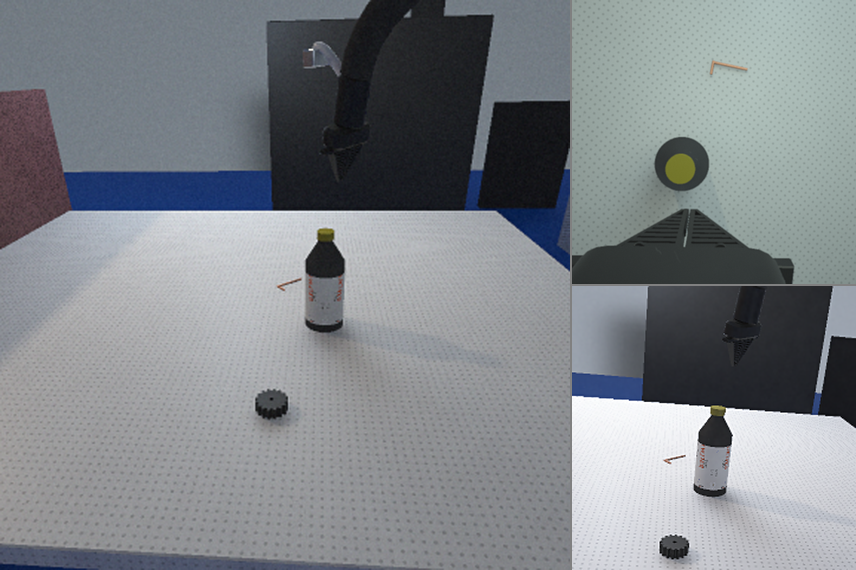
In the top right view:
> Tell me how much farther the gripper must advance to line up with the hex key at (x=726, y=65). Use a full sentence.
In the gripper's forward direction, the gap from the tips to the hex key at (x=726, y=65) measures 28.6 cm.
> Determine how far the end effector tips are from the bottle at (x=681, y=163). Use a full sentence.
From the fingertips, the distance to the bottle at (x=681, y=163) comes to 8.7 cm.
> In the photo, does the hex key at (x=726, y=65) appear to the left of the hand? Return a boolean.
false
